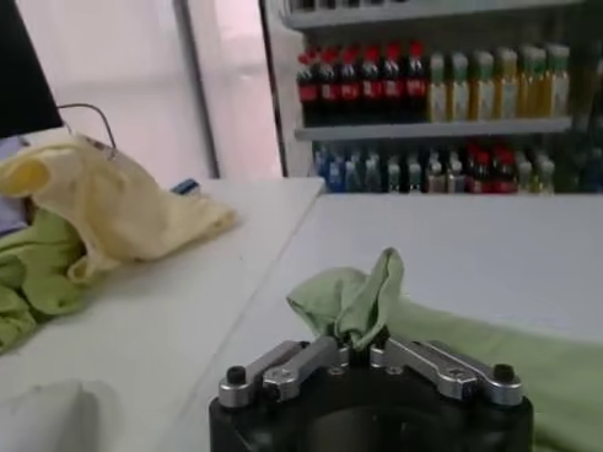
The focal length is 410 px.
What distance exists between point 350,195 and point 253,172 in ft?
6.189

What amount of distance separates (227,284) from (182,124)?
2.038 m

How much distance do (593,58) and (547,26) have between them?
1.398ft

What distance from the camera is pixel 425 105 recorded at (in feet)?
4.397

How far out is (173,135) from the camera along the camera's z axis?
234.1 centimetres

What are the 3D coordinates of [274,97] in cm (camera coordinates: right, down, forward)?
(-8.5, -41.5, 132.8)

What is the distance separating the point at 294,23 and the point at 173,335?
122.7 cm

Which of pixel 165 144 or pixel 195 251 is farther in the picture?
pixel 165 144

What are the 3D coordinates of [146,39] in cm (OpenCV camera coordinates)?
(-78.7, -95.0, 213.9)

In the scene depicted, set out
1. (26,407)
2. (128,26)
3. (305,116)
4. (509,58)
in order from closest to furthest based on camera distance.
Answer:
(26,407) → (509,58) → (305,116) → (128,26)

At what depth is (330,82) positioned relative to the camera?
137.2cm

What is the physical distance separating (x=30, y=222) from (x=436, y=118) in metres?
1.196

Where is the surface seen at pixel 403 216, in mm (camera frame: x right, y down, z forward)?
(141, -13, 548)

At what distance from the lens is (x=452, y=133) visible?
1.313 meters

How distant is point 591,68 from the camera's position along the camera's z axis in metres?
1.083

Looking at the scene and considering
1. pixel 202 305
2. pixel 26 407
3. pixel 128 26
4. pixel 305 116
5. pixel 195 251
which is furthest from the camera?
pixel 128 26

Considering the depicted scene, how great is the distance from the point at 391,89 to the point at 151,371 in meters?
1.212

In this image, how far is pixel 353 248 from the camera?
1.601 ft

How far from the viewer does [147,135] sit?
2.365 metres

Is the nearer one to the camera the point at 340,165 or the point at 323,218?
the point at 323,218

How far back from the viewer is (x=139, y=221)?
0.520 metres

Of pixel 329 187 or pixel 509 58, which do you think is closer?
pixel 509 58

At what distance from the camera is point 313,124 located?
144.4cm
